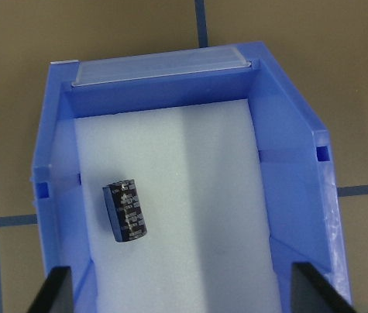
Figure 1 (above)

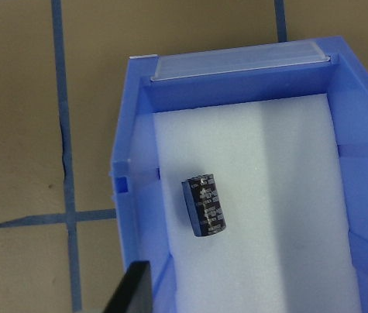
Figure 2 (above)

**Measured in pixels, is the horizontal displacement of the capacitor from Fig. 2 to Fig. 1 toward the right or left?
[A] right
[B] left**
B

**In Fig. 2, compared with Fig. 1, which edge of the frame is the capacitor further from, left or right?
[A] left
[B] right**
A

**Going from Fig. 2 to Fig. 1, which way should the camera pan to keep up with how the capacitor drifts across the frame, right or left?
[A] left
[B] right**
A

